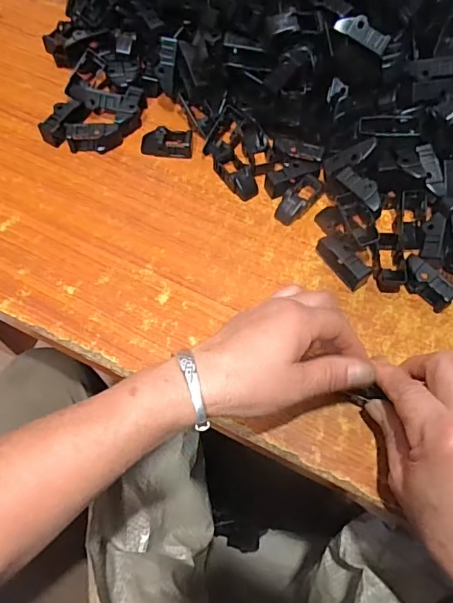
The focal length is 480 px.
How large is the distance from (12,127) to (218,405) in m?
0.373

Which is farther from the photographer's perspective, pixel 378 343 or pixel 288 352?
pixel 378 343

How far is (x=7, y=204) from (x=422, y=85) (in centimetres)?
38.2

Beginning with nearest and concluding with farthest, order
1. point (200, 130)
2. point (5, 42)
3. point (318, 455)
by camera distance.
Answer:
point (318, 455), point (200, 130), point (5, 42)

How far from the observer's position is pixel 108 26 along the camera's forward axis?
1.641ft

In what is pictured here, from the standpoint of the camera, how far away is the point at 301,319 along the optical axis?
12.21 inches

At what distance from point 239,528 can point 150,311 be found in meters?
0.546

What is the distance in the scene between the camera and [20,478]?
0.839 ft

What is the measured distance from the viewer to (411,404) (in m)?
0.290

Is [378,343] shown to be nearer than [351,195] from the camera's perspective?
Yes

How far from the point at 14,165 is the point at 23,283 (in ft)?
0.443

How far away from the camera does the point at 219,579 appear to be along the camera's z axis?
0.718 metres

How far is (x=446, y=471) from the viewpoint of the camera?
263 mm

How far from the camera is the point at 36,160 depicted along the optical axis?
1.516 ft

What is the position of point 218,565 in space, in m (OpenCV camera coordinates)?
(-0.012, 0.404, 0.728)

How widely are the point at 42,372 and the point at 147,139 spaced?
0.845 feet

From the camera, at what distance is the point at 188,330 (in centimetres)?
38.5

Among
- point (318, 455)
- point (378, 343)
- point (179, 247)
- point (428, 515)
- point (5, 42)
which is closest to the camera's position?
point (428, 515)

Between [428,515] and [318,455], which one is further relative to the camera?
[318,455]

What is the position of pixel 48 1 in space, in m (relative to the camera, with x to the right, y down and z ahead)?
(-0.213, -0.361, 0.572)

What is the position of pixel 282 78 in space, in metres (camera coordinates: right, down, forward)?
(0.051, -0.202, 0.430)

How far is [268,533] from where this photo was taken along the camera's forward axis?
0.779 meters
